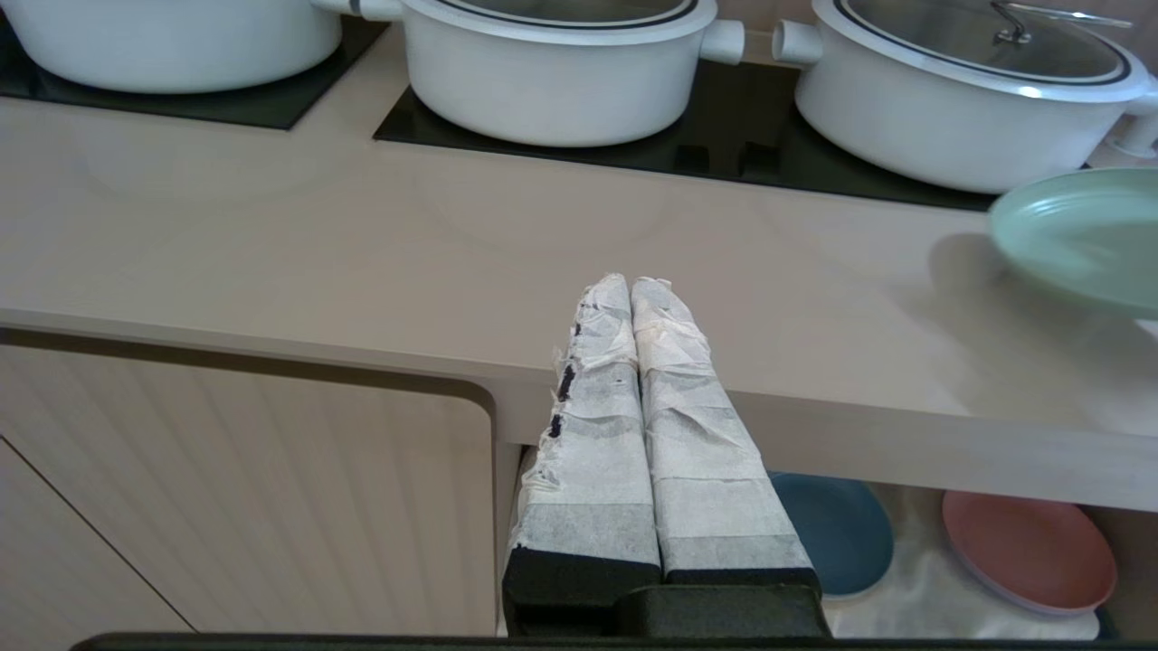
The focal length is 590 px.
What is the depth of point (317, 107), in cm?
59.6
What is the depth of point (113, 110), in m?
0.556
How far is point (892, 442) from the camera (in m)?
0.405
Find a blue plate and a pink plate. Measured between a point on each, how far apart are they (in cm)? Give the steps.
Blue plate: pixel (837, 533), depth ≈ 77.5 cm
Pink plate: pixel (1027, 551), depth ≈ 77.2 cm
Difference across the image ≈ 25.1 cm
Depth difference = 77.5 − 77.2 = 0.3 cm
Total distance = √(difference across the image² + depth difference²) = √(25.1² + 0.3²) = 25.1 cm
